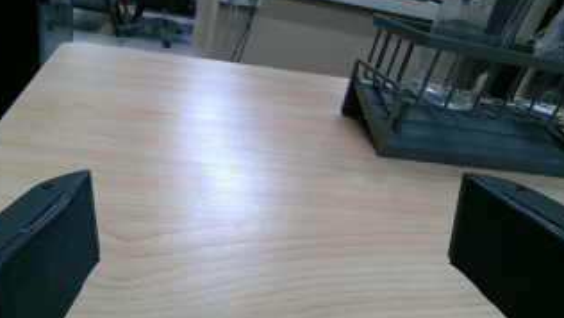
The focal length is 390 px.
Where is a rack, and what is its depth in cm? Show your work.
Location: (498, 134)
Opposite edges: (470, 165), (492, 49)
Size in the image = sqrt((492 - 470)**2 + (165 - 49)**2) = 118 px
True size ~ 10.3 cm
Depth = focal length * true size / size in the image = 390 * 10.3 / 118 = 34.0 cm
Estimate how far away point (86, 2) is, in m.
2.88
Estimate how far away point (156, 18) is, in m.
3.56
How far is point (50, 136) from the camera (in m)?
0.26
